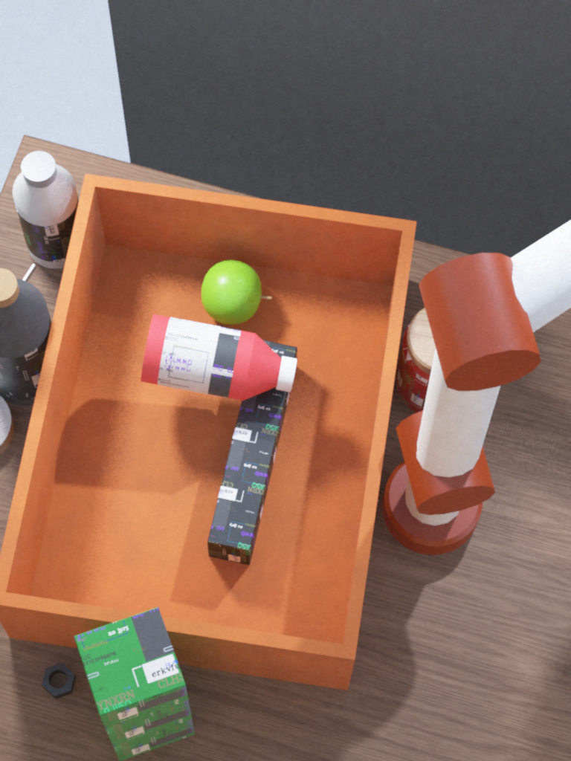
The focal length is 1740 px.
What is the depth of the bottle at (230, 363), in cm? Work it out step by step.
True span ~ 13.2 cm
Edge pixels: (145, 347), (294, 375)
Span in the image = sqrt((294 - 145)**2 + (375 - 347)**2) = 152 px
Depth = focal length * true span / span in the image = 1740 * 13.2 / 152 = 151.1 cm
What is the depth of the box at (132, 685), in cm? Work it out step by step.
True span ~ 6.7 cm
Edge pixels: (94, 699), (180, 669)
Span in the image = sqrt((180 - 94)**2 + (699 - 669)**2) = 91 px
Depth = focal length * true span / span in the image = 1740 * 6.7 / 91 = 128.1 cm
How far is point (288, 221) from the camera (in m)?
1.56
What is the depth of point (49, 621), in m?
1.44
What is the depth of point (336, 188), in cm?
217.7
